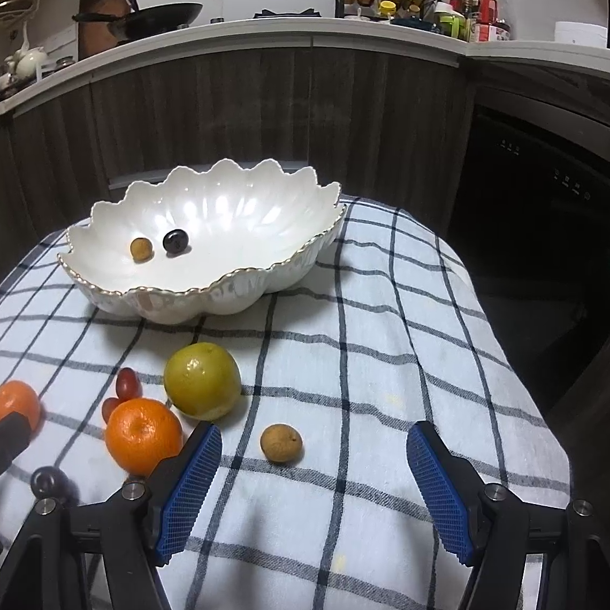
Q: Judging by the image, how wide do you think the small brown round fruit at (281,443) is?
[A] 2.3 centimeters [B] 1.2 centimeters
A: [A]
Q: The dark purple grape at (176,238) is how far from the green-yellow fruit at (200,376)?
[A] 44.1 centimeters [B] 20.1 centimeters [C] 96.7 centimeters [D] 9.2 centimeters
A: [B]
